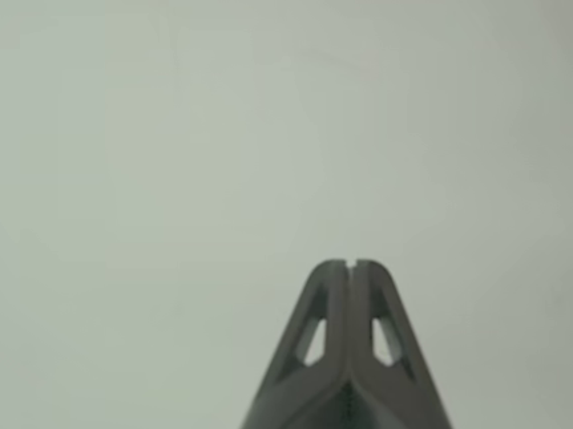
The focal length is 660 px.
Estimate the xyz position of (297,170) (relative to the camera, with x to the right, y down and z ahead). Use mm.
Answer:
(8, -42, 629)

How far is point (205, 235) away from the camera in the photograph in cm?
66.3

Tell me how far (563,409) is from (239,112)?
504 millimetres

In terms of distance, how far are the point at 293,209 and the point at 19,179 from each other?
0.258m

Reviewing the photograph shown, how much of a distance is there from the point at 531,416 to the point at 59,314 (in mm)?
541

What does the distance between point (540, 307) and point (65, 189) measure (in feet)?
1.632

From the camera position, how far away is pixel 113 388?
746 mm

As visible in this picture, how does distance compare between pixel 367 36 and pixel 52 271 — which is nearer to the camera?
pixel 367 36

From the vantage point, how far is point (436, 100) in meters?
0.595

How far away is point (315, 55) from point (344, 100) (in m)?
0.048

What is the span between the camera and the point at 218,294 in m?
0.691

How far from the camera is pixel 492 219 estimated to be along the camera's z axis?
640 mm

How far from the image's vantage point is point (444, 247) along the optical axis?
2.149 ft

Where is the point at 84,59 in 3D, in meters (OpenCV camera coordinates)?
(-0.176, -0.136, 0.597)

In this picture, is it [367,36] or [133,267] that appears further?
[133,267]

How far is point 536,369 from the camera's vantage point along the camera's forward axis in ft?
2.334

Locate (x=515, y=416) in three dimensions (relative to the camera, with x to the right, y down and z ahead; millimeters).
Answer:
(266, 238, 740)

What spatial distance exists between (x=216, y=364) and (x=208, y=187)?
0.209m

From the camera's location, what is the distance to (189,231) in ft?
2.172

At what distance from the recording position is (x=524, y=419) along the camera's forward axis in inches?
29.17
